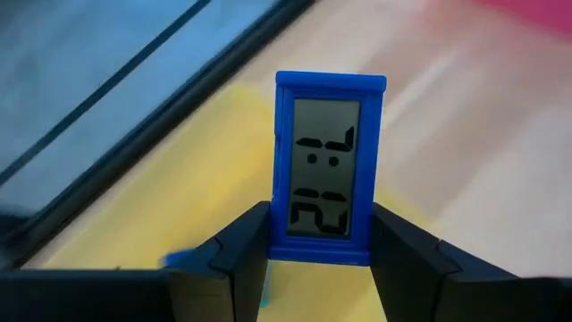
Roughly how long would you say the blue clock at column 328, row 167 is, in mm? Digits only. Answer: 60
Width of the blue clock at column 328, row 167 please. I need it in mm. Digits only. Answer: 33
